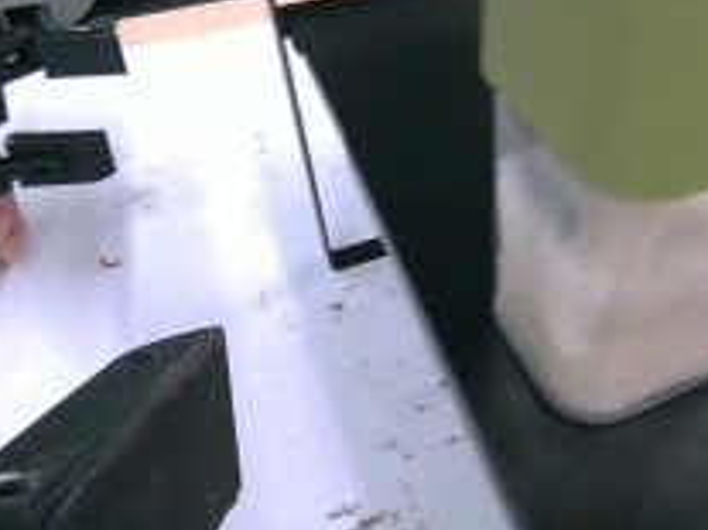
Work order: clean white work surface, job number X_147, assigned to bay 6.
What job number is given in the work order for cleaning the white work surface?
The job number is X_147.
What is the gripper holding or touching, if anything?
Nothing that can be seen
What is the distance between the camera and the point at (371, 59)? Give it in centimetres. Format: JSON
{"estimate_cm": 29.3}
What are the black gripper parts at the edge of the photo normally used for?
They are normally used for grasping and holding objects.
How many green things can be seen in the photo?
There is one green thing in the photo.
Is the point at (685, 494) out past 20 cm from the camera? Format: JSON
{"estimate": false}
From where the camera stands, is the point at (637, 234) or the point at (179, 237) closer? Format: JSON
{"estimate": "point at (637, 234)"}
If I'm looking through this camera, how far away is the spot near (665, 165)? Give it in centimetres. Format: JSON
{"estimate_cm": 12.3}
